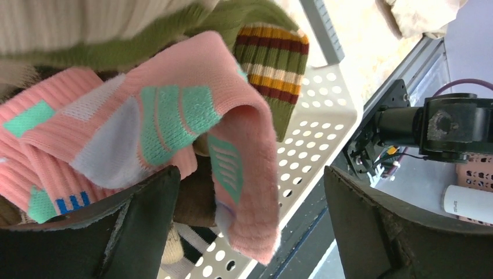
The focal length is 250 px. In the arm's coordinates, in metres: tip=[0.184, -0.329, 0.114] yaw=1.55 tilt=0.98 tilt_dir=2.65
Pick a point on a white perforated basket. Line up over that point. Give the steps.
White perforated basket: at (314, 125)
Spot straight below the gripper: (250, 172)
Error right in the picture ≈ 0.127 m
Error up in the picture ≈ 0.031 m
Picture right, in the arm's axes = (cos(yaw), sin(yaw)) = (cos(1.55), sin(1.55)) = (0.021, 1.000)
Picture up, in the arm's axes = (-sin(yaw), cos(yaw)) = (-1.000, 0.021)
Move = error right · picture right + error up · picture up = 0.127 · (0.021, 1.000) + 0.031 · (-1.000, 0.021) = (-0.028, 0.128) m
Goal = tip + move = (0.184, -0.329) + (-0.028, 0.128) = (0.156, -0.201) m
Distance to move = √((-0.028)² + 0.128²) = 0.131 m
Lined up already (within 0.02 m)? 0.131 ≥ 0.02, so no
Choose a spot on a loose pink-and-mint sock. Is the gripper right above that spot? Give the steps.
Loose pink-and-mint sock: at (174, 116)
Spot straight below the gripper: (250, 172)
Error right in the picture ≈ -0.050 m
Error up in the picture ≈ 0.031 m
Picture right, in the arm's axes = (cos(yaw), sin(yaw)) = (cos(1.55), sin(1.55)) = (0.021, 1.000)
Picture up, in the arm's axes = (-sin(yaw), cos(yaw)) = (-1.000, 0.021)
Move = error right · picture right + error up · picture up = -0.050 · (0.021, 1.000) + 0.031 · (-1.000, 0.021) = (-0.032, -0.049) m
Goal = tip + move = (0.184, -0.329) + (-0.032, -0.049) = (0.152, -0.378) m
Distance to move = √((-0.032)² + (-0.049)²) = 0.059 m
Lined up (within 0.02 m)? 0.059 ≥ 0.02, so no
